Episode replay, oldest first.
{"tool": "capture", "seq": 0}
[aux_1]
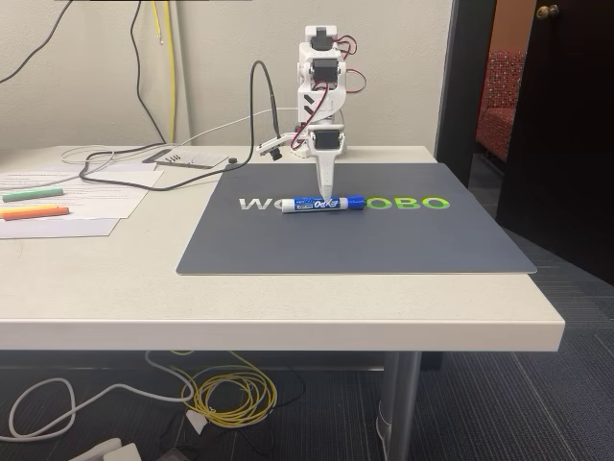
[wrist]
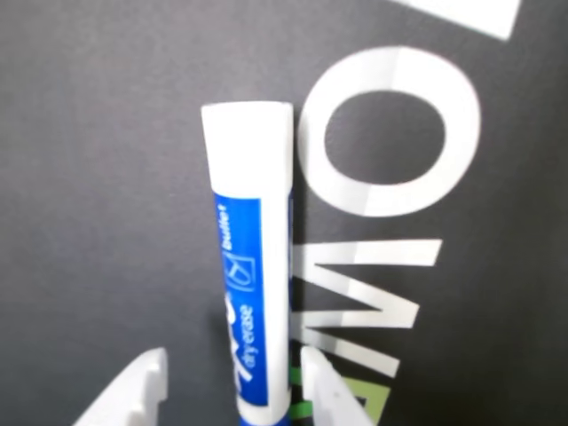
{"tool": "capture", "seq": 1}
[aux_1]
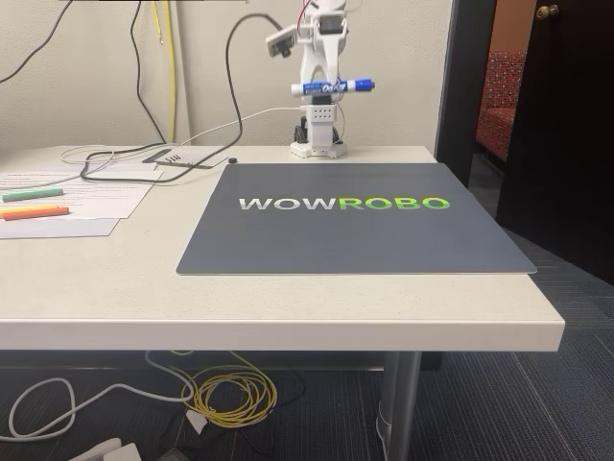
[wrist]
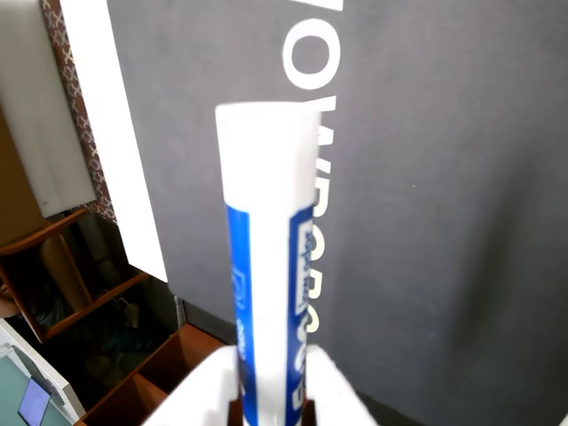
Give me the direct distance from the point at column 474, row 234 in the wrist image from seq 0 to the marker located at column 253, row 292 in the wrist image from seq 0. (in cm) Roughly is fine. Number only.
6
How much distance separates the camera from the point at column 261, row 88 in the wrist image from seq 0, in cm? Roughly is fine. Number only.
7
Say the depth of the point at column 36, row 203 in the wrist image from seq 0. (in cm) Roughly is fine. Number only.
9
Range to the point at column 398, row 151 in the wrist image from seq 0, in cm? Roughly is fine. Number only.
7
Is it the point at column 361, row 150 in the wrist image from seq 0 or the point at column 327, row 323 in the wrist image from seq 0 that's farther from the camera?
point at column 327, row 323 in the wrist image from seq 0
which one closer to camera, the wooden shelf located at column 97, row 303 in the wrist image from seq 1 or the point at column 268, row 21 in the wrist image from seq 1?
point at column 268, row 21 in the wrist image from seq 1
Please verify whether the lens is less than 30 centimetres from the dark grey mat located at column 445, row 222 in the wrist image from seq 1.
yes
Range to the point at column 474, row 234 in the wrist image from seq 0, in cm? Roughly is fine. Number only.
8
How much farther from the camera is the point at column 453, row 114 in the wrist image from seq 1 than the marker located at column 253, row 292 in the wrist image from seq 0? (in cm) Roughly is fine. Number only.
9
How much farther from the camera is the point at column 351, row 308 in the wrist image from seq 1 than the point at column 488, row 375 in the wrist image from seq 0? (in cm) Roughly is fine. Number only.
16
